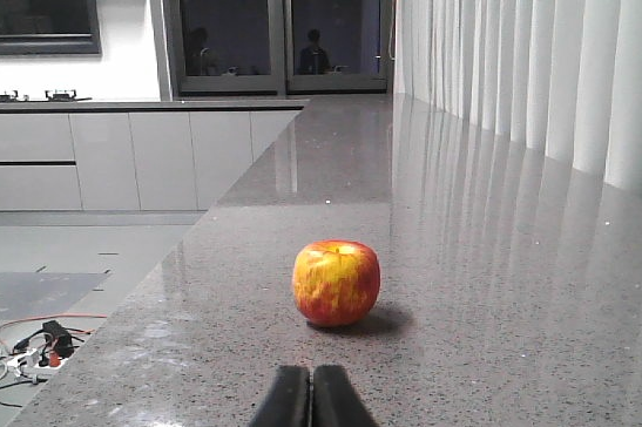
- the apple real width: 7 centimetres
